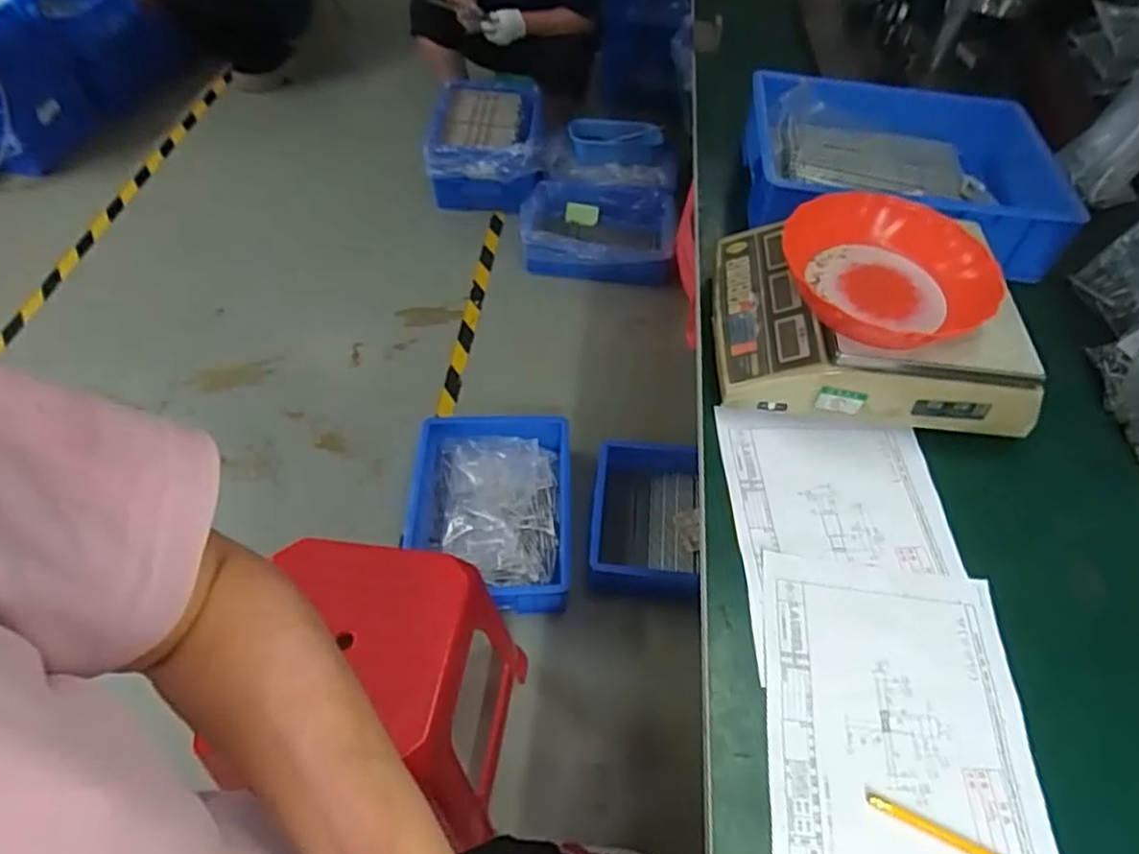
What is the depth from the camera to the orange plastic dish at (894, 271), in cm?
73.8
